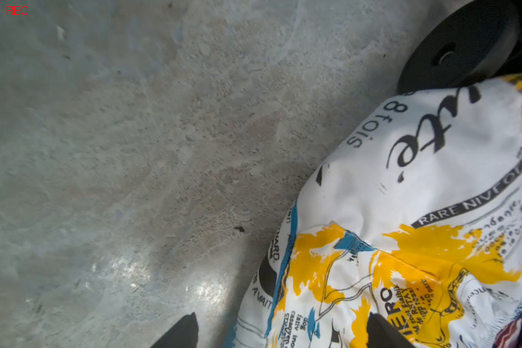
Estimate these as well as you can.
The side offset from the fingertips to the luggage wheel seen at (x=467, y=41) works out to 9.8 cm to the right.
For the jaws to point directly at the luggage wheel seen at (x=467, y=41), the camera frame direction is up.
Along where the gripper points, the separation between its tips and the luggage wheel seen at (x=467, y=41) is 7.3 cm.
